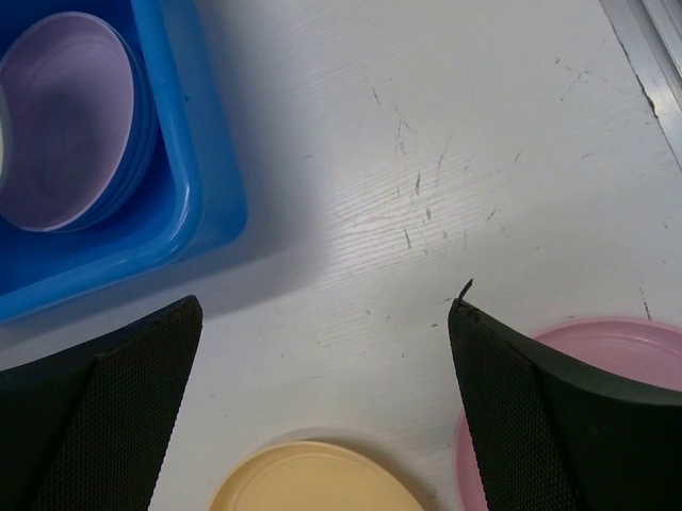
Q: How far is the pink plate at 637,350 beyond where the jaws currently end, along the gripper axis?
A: The pink plate at 637,350: 48 millimetres.
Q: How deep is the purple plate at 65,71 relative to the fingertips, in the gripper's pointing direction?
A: I'd say 322 millimetres.
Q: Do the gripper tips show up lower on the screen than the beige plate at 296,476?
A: No.
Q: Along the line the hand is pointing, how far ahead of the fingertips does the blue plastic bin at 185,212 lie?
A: 91 millimetres more.
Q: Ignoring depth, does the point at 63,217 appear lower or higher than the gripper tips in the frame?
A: The point at 63,217 is higher in the frame.
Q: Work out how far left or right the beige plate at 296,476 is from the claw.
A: It's 29 millimetres to the left.
